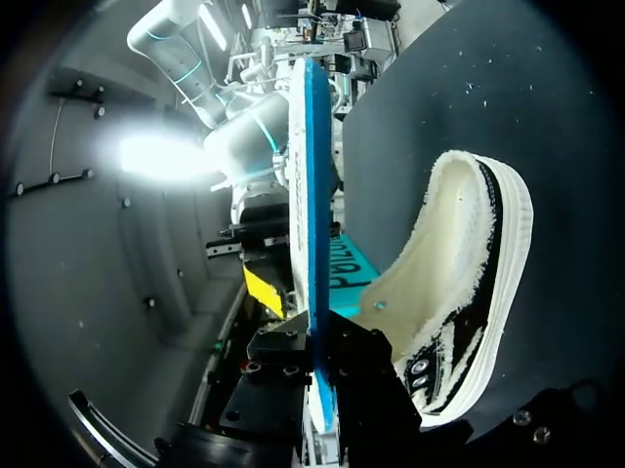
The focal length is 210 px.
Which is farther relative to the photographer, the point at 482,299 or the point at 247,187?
the point at 247,187

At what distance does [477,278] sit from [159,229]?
357.6cm

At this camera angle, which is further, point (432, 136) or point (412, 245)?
point (432, 136)

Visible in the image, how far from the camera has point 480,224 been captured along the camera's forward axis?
0.082 metres

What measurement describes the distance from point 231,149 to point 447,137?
0.285 metres

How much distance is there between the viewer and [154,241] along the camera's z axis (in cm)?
243.7

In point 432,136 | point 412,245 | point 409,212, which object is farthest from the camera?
point 409,212

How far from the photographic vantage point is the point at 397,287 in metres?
0.146

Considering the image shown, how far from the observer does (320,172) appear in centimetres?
6.9

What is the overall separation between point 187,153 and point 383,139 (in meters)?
2.824

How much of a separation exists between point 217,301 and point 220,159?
419.7 cm

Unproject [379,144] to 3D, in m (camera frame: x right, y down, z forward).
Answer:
(0.111, -0.172, 0.335)

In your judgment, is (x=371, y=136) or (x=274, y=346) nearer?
(x=274, y=346)

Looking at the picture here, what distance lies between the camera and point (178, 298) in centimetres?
293.8

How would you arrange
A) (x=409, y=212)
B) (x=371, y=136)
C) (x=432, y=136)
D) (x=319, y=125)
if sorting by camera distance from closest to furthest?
(x=319, y=125) → (x=432, y=136) → (x=409, y=212) → (x=371, y=136)

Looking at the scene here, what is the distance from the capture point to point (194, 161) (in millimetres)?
2576

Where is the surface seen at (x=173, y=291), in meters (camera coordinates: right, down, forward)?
(-2.487, 0.889, 2.833)

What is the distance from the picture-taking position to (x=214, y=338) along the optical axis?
3.102m

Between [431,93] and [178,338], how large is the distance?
4.086 meters

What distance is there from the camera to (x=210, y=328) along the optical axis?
10.635 feet

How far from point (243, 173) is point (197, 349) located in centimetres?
371.0

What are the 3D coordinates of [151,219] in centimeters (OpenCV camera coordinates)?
(-251.0, -29.6, 236.2)

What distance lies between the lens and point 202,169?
3053mm
